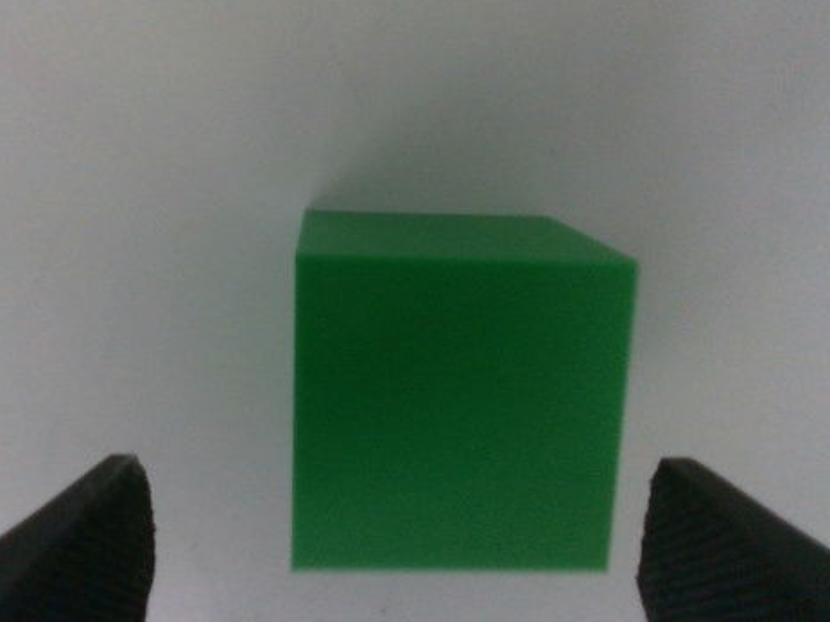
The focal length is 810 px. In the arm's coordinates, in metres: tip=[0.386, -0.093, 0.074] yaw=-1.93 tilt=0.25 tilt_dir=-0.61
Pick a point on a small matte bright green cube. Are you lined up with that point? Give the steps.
Small matte bright green cube: at (456, 393)
Spot straight below the gripper: (394, 520)
Gap right in the image ≈ 0.008 m
Gap up in the image ≈ 0.020 m
Image right, in the arm's axes = (cos(yaw), sin(yaw)) = (cos(-1.93), sin(-1.93)) = (-0.352, -0.936)
Image up, in the arm's axes = (-sin(yaw), cos(yaw)) = (0.936, -0.352)
Move = gap right * image right + gap up * image up = 0.008 * (-0.352, -0.936) + 0.020 * (0.936, -0.352) = (0.016, -0.015) m
Goal = tip + move = (0.386, -0.093) + (0.016, -0.015) = (0.402, -0.108) m
Distance to move = sqrt(0.016^2 + (-0.015)^2) = 0.022 m
Lined up (within 0.02 m)? 0.022 >= 0.02, so no
